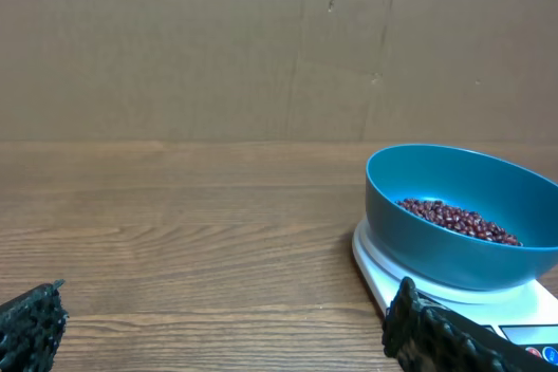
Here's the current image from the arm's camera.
Aligning the TCP with the bowl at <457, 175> requires a shift to the right.
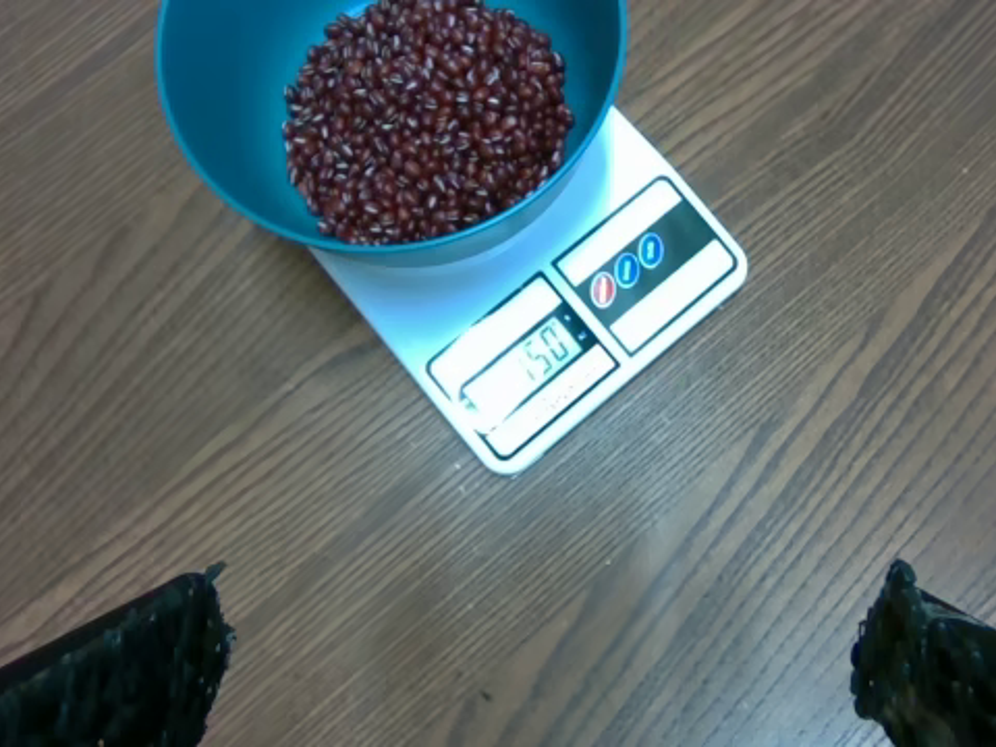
Aligning the TCP with the teal-blue bowl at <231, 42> requires a shift to the left.
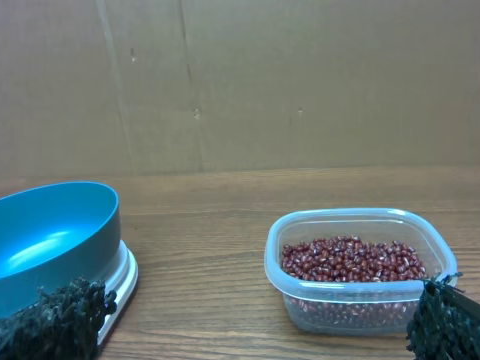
Aligning the TCP with the bowl at <364, 309> requires a shift to the right.
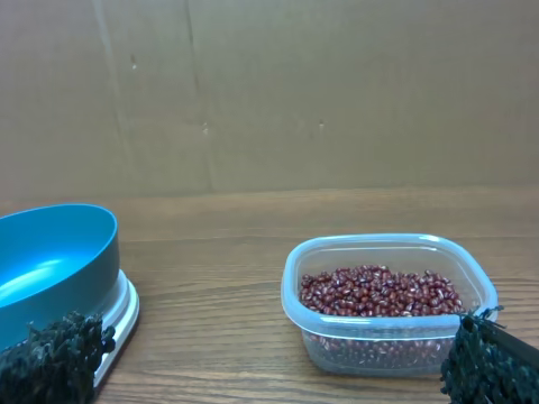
Aligning the TCP with the bowl at <389, 347> requires a shift to the right.
